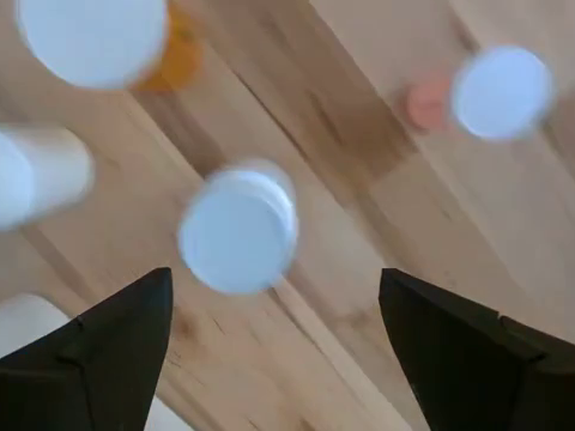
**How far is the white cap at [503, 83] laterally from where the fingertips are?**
Right 6.5 centimeters.

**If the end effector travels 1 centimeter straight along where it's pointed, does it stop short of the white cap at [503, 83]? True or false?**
True.

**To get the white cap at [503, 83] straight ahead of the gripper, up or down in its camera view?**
Up.

